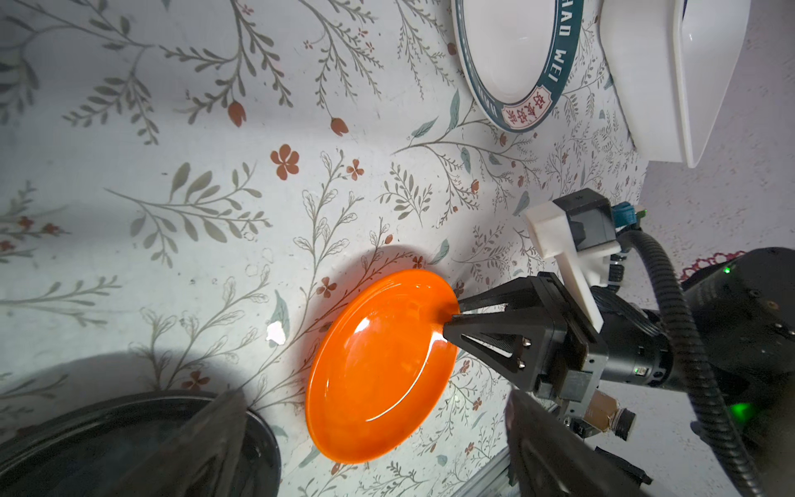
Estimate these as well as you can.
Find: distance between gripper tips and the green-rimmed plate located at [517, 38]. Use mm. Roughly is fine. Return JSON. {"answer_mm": 297}
